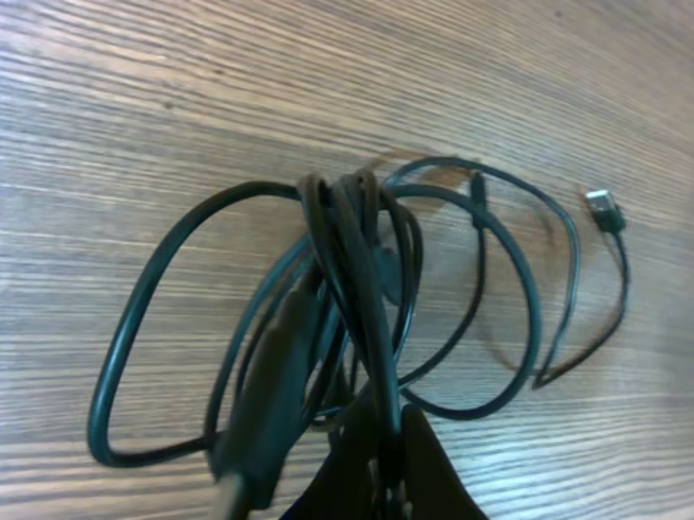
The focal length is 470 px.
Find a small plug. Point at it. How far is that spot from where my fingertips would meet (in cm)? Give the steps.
Where the fingertips would meet: at (389, 427), depth ~ 9.5 cm
Small plug: at (603, 208), depth ~ 27.8 cm
Forward = object depth - fingertip depth = 27.8 - 9.5 = 18.3 cm
Right of the fingertips ~ 12.5 cm
Down from the fingertips ~ -6.5 cm
Straight-line distance = sqrt(forward**2 + right**2 + down**2) = sqrt(18.3**2 + 12.5**2 + (-6.5)**2) = 23.1 cm
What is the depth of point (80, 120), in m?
0.151
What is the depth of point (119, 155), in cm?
15.8
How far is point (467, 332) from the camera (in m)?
0.246
